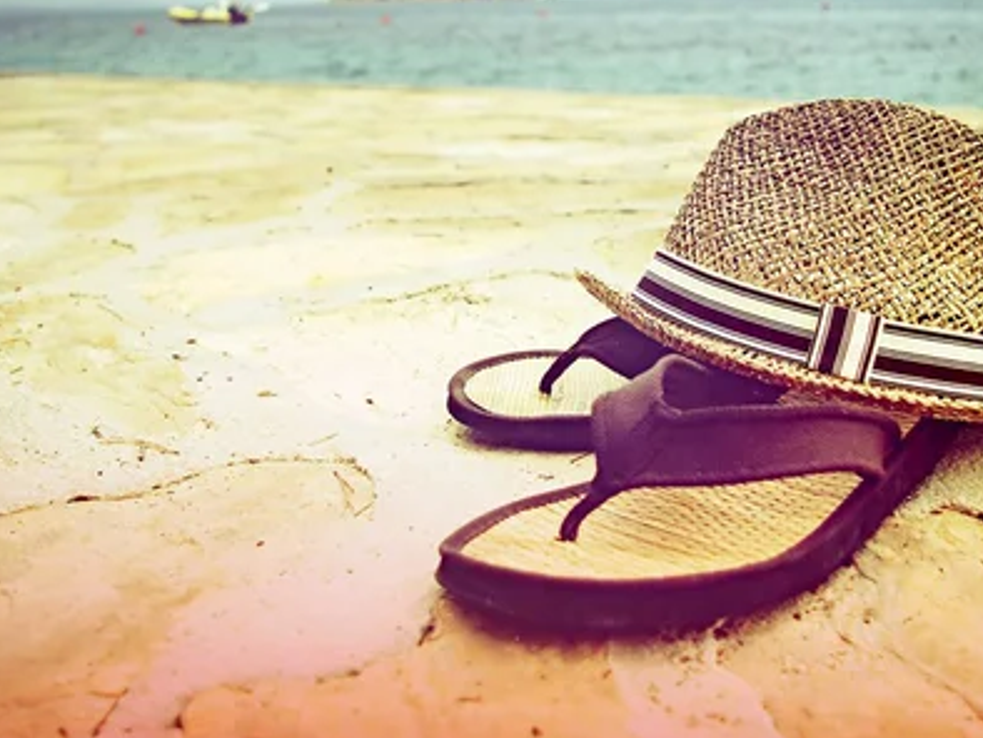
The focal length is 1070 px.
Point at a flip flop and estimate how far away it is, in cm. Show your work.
Location: (692, 509)
Edges: (437, 579), (951, 435)
Size in pixels = √((951 - 437)² + (579 - 435)²) = 534 px
Physical size ≈ 21.5 cm
Depth = focal length × physical size / size in pixels = 1070 × 21.5 / 534 = 43.1 cm
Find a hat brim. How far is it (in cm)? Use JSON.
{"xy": [847, 390], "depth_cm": 45.6}
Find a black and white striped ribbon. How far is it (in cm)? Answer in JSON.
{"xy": [849, 340], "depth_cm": 46.5}
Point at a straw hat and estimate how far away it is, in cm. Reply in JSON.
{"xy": [866, 270], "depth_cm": 47.7}
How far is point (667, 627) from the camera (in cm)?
40.1
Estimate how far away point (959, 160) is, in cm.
50.6
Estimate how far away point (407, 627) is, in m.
0.408
